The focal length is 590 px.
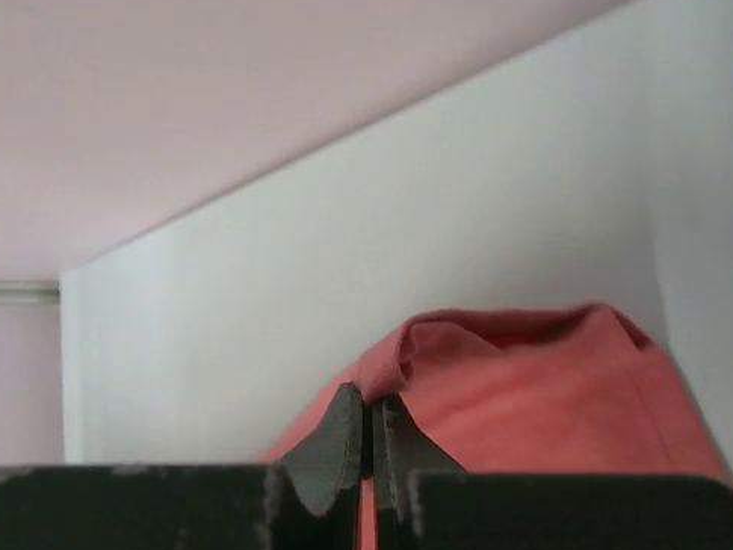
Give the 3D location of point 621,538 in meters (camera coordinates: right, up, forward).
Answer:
(0.014, -0.015, 0.032)

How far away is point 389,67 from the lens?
0.306m

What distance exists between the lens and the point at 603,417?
7.74 inches

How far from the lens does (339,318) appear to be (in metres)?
0.349

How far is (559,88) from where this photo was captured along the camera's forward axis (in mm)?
240

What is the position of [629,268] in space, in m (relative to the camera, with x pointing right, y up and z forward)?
(0.098, 0.003, 0.218)

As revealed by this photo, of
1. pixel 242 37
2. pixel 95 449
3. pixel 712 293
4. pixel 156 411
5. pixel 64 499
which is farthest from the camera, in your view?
pixel 95 449

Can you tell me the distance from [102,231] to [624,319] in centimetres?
52.8

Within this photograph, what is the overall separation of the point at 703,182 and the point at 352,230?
186mm

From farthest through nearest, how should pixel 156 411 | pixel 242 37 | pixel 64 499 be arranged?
pixel 156 411 → pixel 242 37 → pixel 64 499

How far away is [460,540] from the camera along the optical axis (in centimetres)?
3.2

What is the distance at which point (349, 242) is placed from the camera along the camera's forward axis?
13.41 inches

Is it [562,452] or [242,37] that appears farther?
[242,37]

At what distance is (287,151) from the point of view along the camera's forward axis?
0.388m

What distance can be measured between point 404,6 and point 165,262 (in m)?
0.356

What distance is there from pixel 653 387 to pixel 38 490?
20.4cm

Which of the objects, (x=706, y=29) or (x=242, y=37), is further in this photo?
(x=242, y=37)

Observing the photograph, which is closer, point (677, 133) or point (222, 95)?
point (677, 133)

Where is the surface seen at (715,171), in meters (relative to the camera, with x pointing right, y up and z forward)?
(0.117, 0.035, 0.196)

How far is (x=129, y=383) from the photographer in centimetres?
60.6

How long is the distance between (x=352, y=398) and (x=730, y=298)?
13.9cm

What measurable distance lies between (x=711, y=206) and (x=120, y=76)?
0.871 feet

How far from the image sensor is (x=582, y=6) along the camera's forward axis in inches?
9.19
